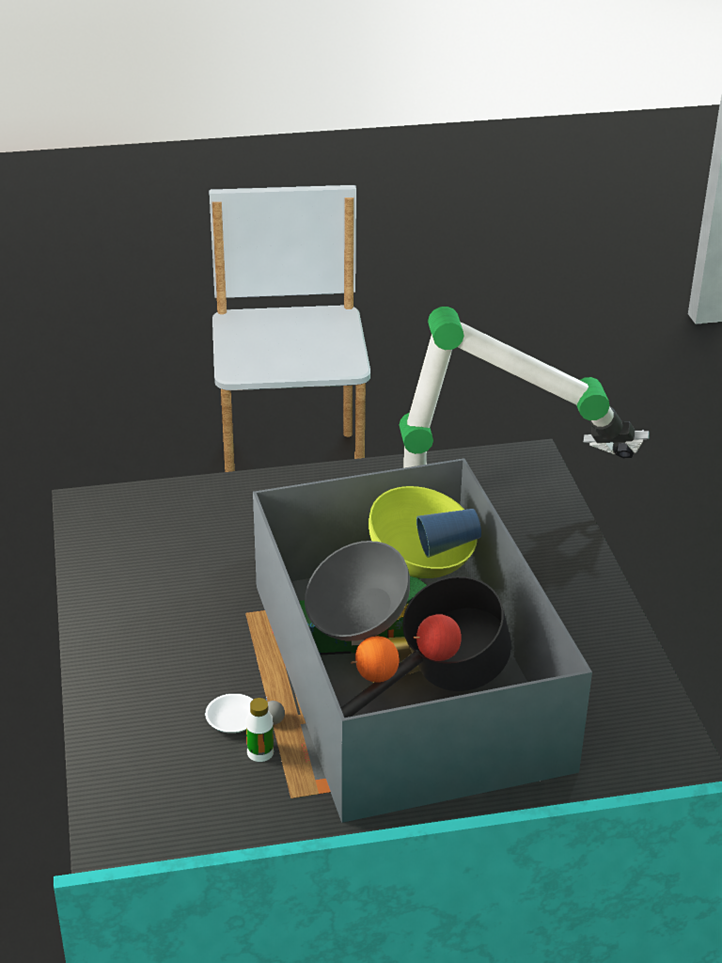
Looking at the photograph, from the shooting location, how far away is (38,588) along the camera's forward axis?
4248 millimetres

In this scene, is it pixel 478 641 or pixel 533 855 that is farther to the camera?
pixel 478 641

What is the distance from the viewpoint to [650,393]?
5103mm

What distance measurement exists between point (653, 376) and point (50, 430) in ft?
6.609

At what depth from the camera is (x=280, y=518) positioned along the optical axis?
2785 mm

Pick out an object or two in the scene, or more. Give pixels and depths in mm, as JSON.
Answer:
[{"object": "bottle", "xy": [259, 731], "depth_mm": 2463}, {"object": "bowl", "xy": [228, 713], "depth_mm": 2588}]

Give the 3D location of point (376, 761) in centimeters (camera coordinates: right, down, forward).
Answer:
(2.4, 42.7, 234.1)

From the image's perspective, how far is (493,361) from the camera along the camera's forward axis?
2833 mm

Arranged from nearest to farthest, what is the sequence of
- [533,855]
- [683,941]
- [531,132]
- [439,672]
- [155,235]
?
[533,855]
[683,941]
[439,672]
[155,235]
[531,132]

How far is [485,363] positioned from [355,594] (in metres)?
2.770

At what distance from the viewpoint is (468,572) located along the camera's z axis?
2.899 metres

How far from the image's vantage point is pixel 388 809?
2.411 m

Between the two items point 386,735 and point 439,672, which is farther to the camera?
point 439,672

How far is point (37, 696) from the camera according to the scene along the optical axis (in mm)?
3899

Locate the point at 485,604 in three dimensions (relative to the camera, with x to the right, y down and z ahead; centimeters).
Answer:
(21.3, 20.9, 261.6)

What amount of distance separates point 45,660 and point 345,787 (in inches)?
72.30

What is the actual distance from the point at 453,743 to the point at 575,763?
236 mm

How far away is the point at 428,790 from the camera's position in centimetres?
241.2
